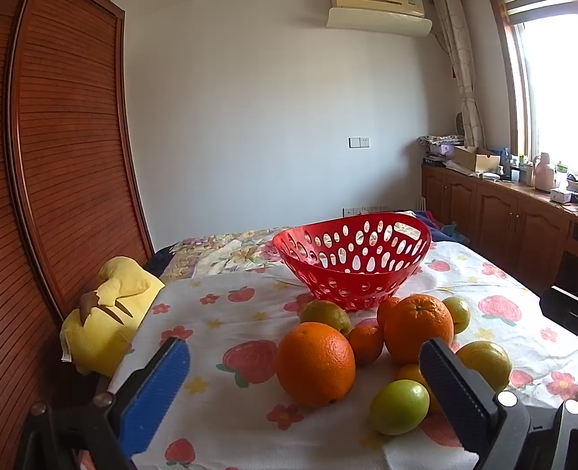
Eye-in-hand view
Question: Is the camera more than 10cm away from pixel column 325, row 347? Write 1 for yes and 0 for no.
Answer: 1

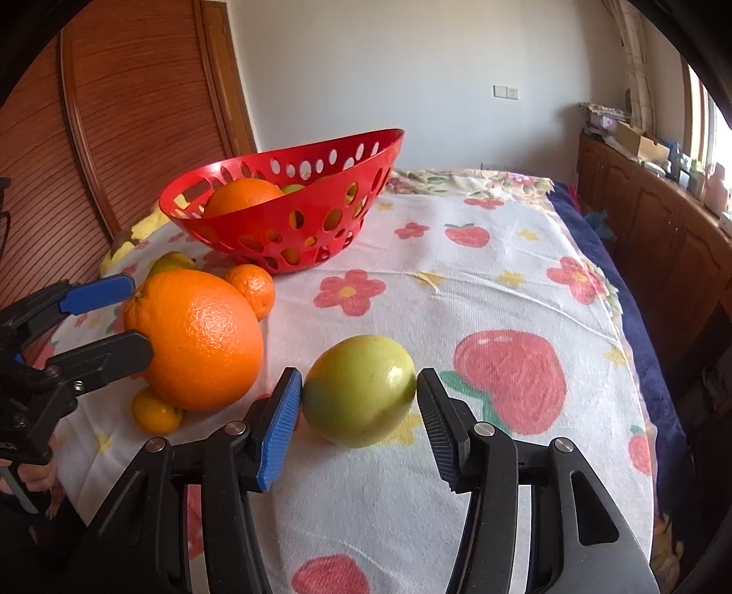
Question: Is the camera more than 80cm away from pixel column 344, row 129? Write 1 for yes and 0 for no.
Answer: 1

